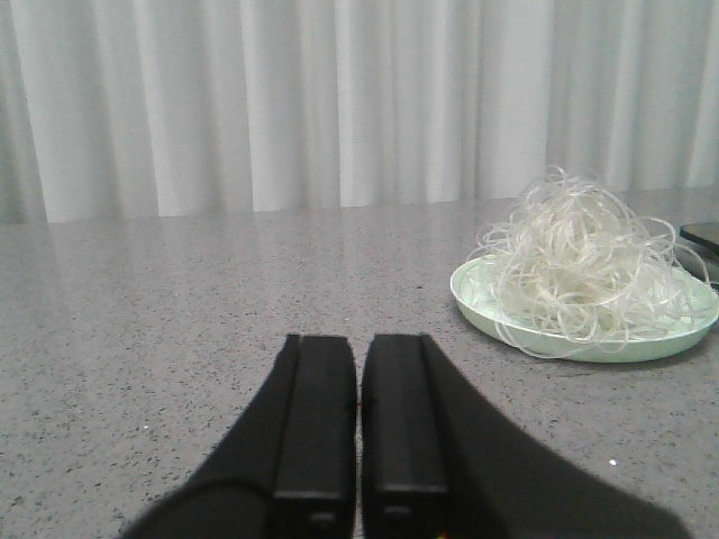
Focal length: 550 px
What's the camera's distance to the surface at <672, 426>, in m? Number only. 0.281
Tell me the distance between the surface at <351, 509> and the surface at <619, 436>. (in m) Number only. 0.249
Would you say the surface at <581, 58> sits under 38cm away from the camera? nope
